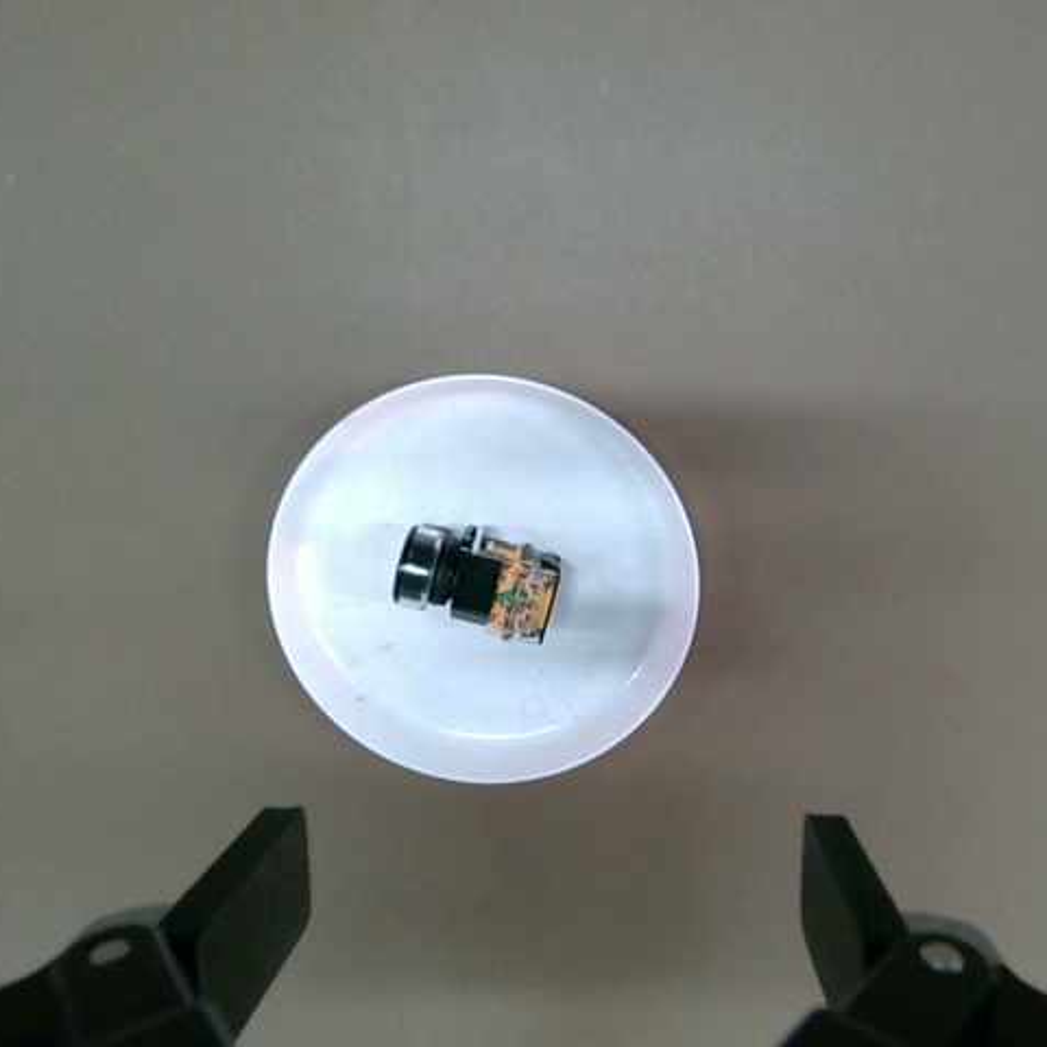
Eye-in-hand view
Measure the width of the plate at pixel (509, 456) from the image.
18.5 centimeters

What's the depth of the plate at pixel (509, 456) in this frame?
36.6 centimeters

